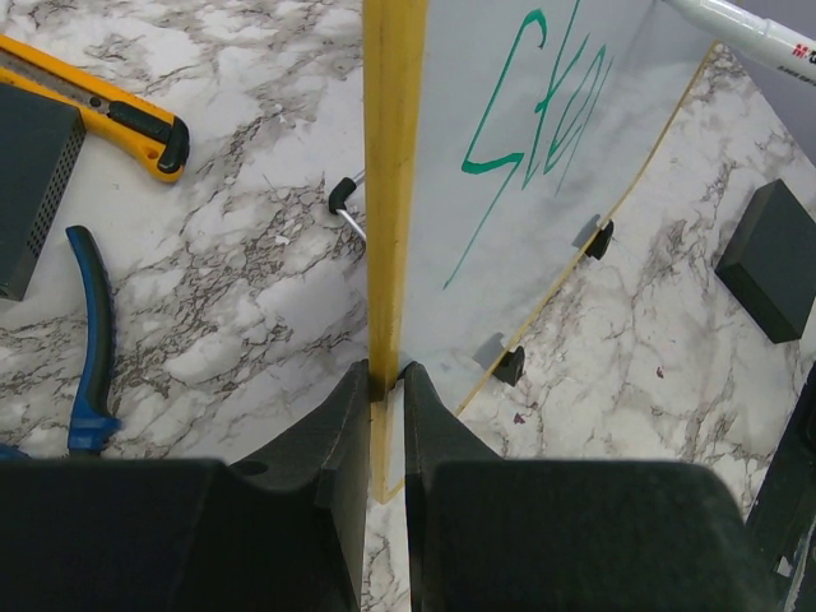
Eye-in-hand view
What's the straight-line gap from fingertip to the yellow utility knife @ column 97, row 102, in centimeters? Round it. 24
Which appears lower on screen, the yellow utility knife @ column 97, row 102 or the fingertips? the fingertips
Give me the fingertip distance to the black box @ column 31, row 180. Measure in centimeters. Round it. 21
